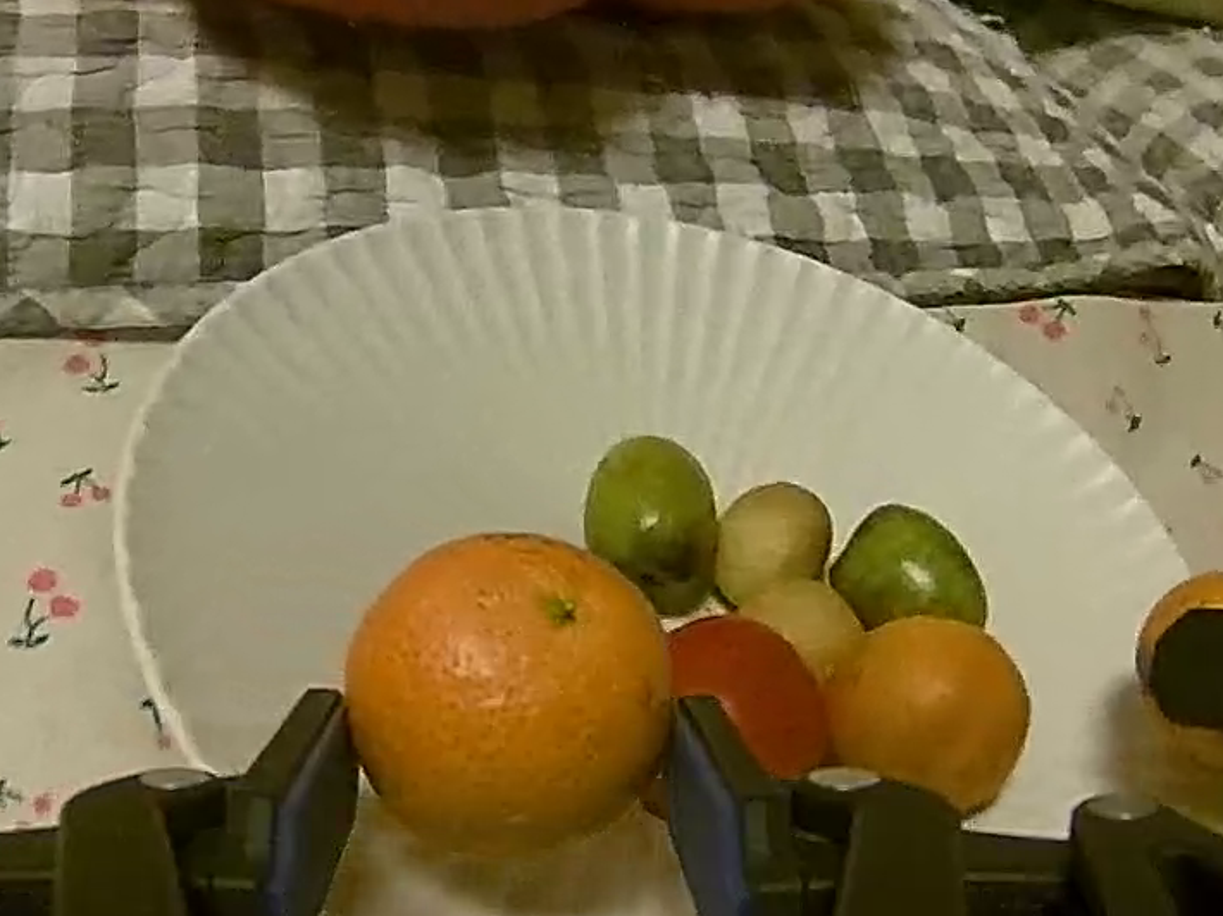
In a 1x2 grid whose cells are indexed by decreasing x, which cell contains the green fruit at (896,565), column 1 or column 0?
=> Column 0
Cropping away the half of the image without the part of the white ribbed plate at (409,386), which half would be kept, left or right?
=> Left
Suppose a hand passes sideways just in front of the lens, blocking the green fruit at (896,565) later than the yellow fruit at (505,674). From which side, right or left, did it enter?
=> Left
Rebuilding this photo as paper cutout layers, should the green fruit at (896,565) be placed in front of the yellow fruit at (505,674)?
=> No
